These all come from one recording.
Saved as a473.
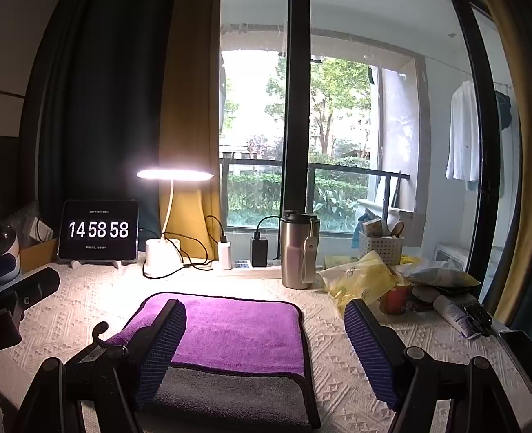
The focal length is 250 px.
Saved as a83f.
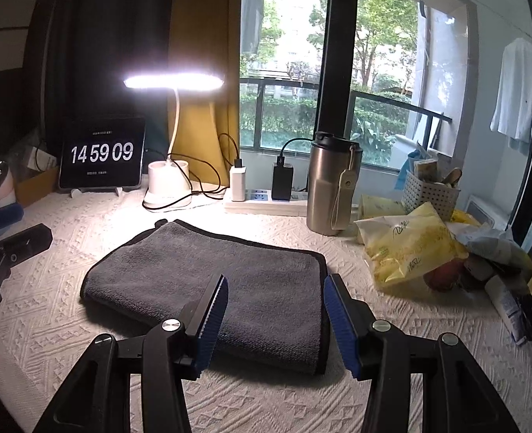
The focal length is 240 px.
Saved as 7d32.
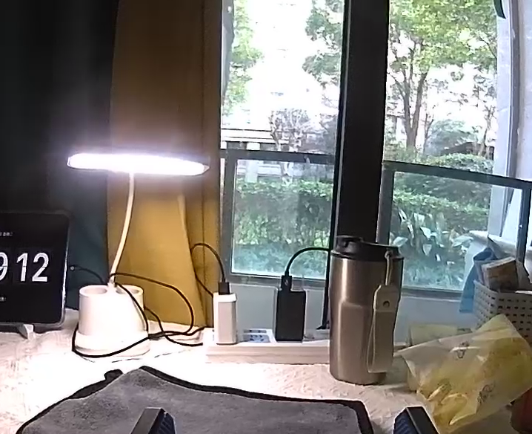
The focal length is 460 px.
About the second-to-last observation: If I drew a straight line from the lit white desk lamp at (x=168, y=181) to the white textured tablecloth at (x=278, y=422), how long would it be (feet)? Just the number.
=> 1.5
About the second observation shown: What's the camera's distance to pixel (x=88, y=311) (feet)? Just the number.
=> 0.7
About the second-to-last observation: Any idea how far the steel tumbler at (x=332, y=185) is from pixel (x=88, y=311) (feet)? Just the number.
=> 1.3
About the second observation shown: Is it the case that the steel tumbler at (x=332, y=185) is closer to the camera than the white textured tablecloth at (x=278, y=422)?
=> no
